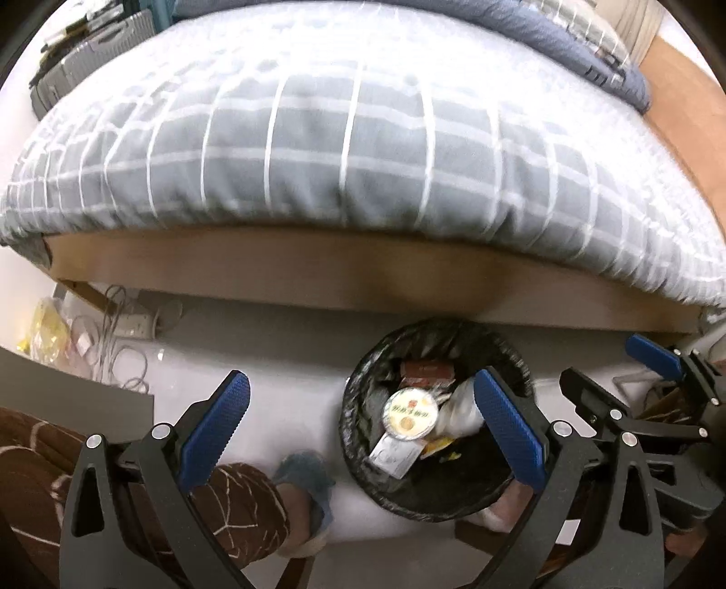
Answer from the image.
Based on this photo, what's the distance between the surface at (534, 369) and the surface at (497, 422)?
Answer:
0.690 m
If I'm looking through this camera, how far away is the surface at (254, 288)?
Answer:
0.329 m
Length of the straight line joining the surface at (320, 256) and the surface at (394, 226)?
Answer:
0.096 m
